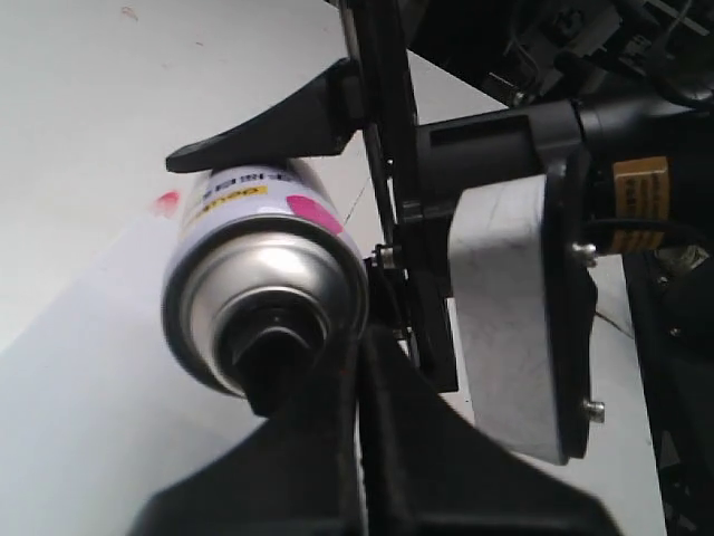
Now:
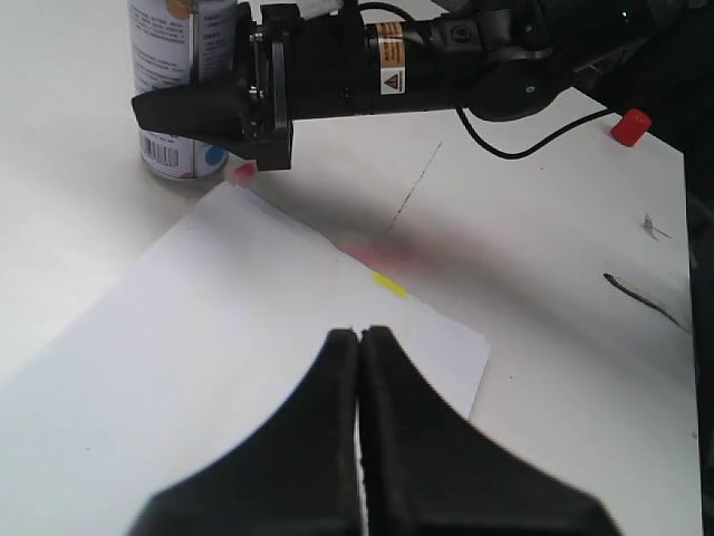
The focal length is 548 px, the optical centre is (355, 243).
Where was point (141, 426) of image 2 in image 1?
[56, 504]
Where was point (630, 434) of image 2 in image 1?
[589, 449]
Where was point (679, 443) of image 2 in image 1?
[636, 453]
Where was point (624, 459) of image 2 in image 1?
[585, 476]
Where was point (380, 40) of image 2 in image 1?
moved
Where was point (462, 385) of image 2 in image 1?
hidden
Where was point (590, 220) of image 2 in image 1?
hidden
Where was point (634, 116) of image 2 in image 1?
hidden
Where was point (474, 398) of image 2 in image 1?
hidden
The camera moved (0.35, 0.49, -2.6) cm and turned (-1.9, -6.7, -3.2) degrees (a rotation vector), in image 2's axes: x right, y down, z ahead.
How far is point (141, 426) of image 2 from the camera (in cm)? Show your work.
Match in image 1: (56, 504)
Lens distortion: small
Without the rotation = (56, 504) rotated by (1.9, 6.7, 3.2) degrees = (126, 454)
Disparity in y = 454 - 426 = 28 px
Pixels from centre = 454 - 243 = 211 px
Depth = (focal length * move down - pixels from centre * move ahead) / disparity = (548 * 0.49 - 211 * (-2.6)) / 28 = (268.52 - (-548.6)) / 28 = 817.12 / 28 = 29.2 cm
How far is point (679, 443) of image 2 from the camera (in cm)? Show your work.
Match in image 1: (636, 453)
Lens distortion: small
Without the rotation = (636, 453) rotated by (1.9, 6.7, 3.2) degrees = (705, 464)
Disparity in x = 705 - 679 = 26 px
Pixels from centre = 705 - 355 = 350 px
Depth = (focal length * move right - pixels from centre * move ahead) / disparity = (548 * 0.35 - 350 * (-2.6)) / 26 = (191.8 - (-910)) / 26 = 1101.8 / 26 = 42.4 cm
